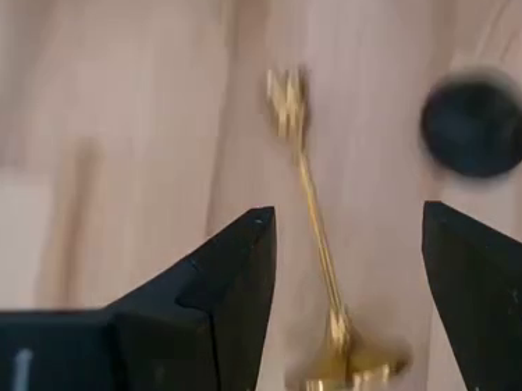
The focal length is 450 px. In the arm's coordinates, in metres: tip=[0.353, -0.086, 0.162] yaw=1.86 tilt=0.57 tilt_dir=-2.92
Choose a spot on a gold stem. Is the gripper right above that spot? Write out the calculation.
Gold stem: pixel (315, 219)
Going straight down, the gripper lands at: (317, 239)
Offset right in the image ≈ -0.002 m
Offset up in the image ≈ 0.012 m
Image right, in the arm's axes = (cos(yaw), sin(yaw)) = (cos(1.86), sin(1.86)) = (-0.285, 0.958)
Image up, in the arm's axes = (-sin(yaw), cos(yaw)) = (-0.958, -0.285)
Move = offset right × image right + offset up × image up = -0.002 × (-0.285, 0.958) + 0.012 × (-0.958, -0.285) = (-0.011, -0.005) m
Target = tip + move = (0.353, -0.086) + (-0.011, -0.005) = (0.342, -0.091) m
Length of the move = √((-0.011)² + (-0.005)²) = 0.012 m
Lined up (within 0.02 m)? 0.012 < 0.02, so yes
